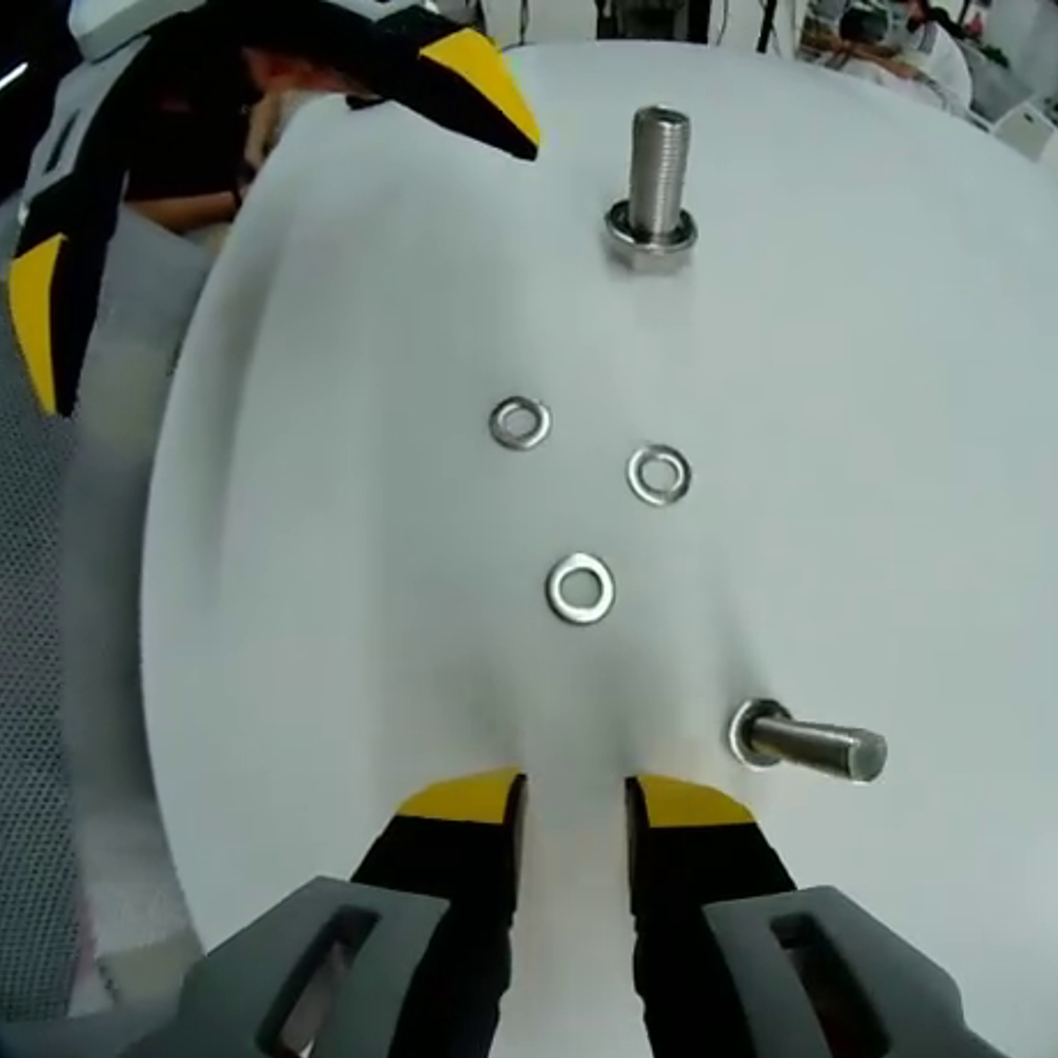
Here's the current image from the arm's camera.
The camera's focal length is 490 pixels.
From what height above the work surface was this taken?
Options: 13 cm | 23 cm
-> 13 cm
